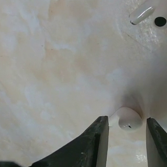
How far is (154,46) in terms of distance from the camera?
0.120m

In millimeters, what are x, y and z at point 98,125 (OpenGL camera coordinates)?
(8, -23, -121)

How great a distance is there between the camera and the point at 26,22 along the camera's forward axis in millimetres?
171

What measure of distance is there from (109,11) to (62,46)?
1.90 inches

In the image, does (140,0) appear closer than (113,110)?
Yes

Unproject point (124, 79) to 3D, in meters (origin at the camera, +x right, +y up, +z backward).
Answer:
(0.027, 0.003, -0.144)

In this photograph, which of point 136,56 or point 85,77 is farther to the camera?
point 85,77

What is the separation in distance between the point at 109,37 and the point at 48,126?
129mm

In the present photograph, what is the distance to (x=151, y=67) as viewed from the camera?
0.127 metres

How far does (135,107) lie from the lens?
0.151 m

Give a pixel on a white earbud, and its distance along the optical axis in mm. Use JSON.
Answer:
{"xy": [129, 118], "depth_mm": 147}

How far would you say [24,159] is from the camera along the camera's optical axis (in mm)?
312

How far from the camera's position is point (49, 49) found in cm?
17.1

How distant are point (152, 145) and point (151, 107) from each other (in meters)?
0.054

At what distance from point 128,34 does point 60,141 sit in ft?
0.471

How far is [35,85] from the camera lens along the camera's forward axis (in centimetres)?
20.6

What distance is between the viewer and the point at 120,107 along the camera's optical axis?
0.521 feet

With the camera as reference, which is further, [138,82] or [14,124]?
[14,124]
